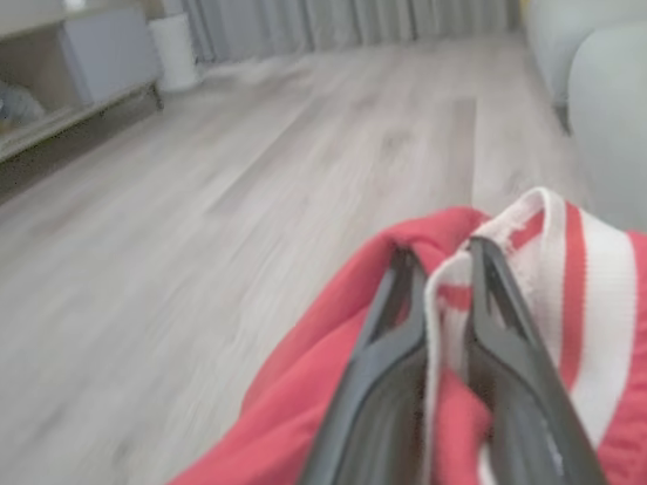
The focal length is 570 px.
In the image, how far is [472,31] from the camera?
10.759 feet

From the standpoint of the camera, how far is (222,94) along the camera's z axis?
9.670 feet

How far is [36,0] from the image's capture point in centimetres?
262.0

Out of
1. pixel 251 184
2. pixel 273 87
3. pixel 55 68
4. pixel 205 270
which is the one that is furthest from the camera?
pixel 273 87

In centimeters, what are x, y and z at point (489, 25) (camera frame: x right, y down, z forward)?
(97.3, -129.9, 323.8)

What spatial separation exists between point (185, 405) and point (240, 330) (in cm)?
18.3

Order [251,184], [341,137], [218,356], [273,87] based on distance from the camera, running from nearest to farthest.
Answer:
[218,356]
[251,184]
[341,137]
[273,87]

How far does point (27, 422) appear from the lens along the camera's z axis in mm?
1045

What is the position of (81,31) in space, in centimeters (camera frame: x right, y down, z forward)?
(-89.2, -79.8, 231.6)

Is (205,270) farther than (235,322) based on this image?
Yes

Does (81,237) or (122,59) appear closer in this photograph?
(81,237)

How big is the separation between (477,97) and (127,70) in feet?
4.799

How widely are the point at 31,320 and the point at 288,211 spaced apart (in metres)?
0.604

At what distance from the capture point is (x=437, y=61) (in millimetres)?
2777

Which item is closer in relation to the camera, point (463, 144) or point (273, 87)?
point (463, 144)

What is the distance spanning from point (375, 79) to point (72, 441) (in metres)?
2.106

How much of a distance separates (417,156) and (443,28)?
1.951 metres

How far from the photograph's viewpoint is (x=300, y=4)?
3.463 m

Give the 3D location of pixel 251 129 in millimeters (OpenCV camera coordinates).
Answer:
(-268, -438, 2292)

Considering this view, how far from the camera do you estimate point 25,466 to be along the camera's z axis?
953mm

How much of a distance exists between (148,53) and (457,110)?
4.753 feet

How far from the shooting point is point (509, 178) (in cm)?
144.3

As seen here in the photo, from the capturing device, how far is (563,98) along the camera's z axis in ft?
5.086
